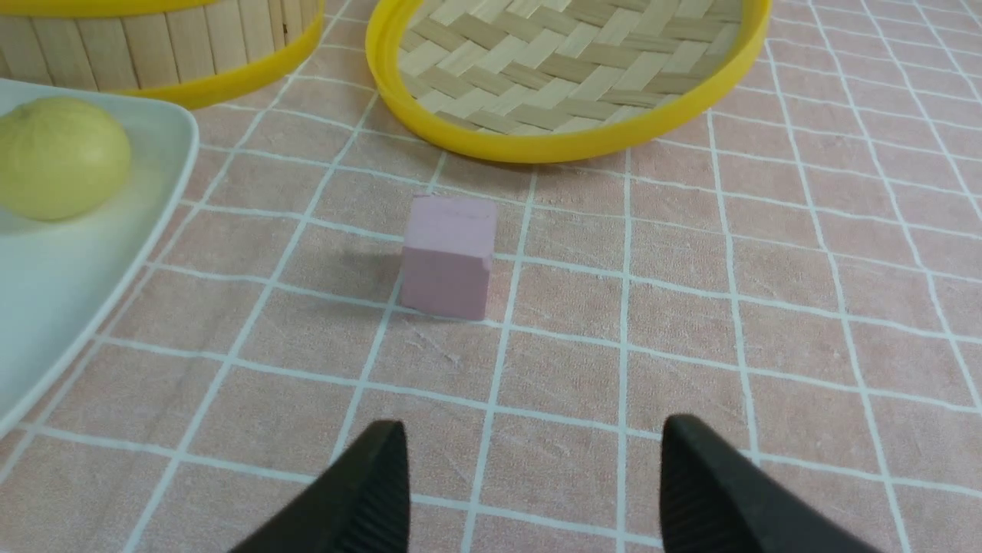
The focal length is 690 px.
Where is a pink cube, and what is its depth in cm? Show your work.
Location: (448, 246)
Edges: (440, 316), (454, 198)
Apparent size = √((454 − 440)² + (316 − 198)²) = 119 px
Physical size ≈ 4.8 cm
Distance from the camera = focal length × physical size ÷ apparent size = 690 × 4.8 ÷ 119 = 27.8 cm
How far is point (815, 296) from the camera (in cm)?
31.4
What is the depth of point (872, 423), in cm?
26.6
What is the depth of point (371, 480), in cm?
9.3
